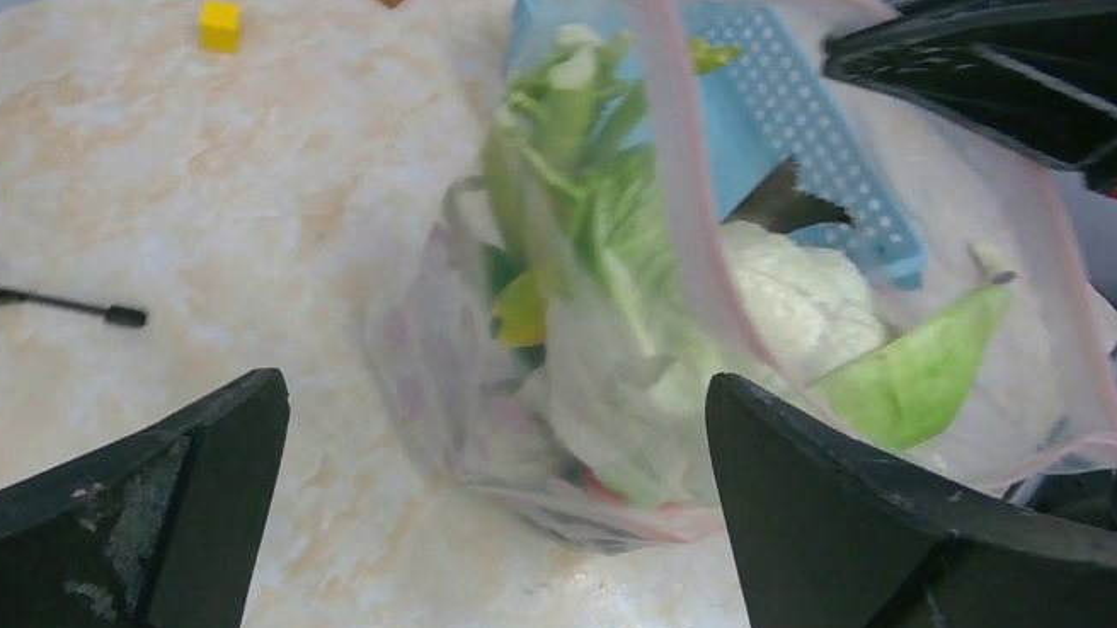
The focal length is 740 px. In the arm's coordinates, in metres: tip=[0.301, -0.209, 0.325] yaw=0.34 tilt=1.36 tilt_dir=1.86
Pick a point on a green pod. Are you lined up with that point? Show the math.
Green pod: pixel (922, 375)
Spot straight below the gripper: (373, 580)
Error right in the image: about 0.131 m
Error up in the image: about 0.026 m
Image right, in the arm's axes = (cos(yaw), sin(yaw)) = (cos(0.34), sin(0.34)) = (0.943, 0.333)
Image up, in the arm's axes = (-sin(yaw), cos(yaw)) = (-0.333, 0.943)
Move = error right * image right + error up * image up = 0.131 * (0.943, 0.333) + 0.026 * (-0.333, 0.943) = (0.115, 0.068) m
Target = tip + move = (0.301, -0.209) + (0.115, 0.068) = (0.416, -0.141) m
Distance to move = sqrt(0.115^2 + 0.068^2) = 0.134 m
Lined up (within 0.02 m)? 0.134 >= 0.02, so no
